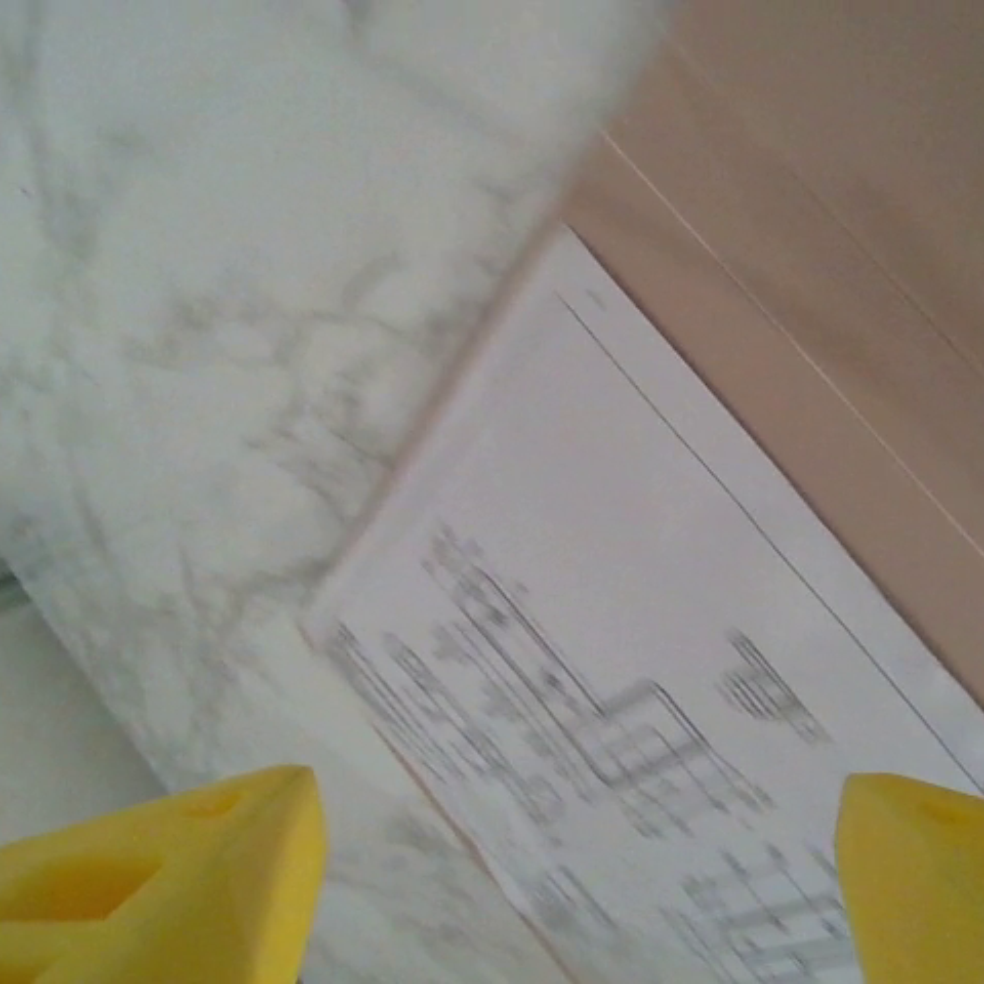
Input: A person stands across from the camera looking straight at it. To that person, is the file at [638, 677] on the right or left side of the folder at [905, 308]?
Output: right
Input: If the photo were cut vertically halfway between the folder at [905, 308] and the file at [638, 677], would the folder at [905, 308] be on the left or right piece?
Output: right
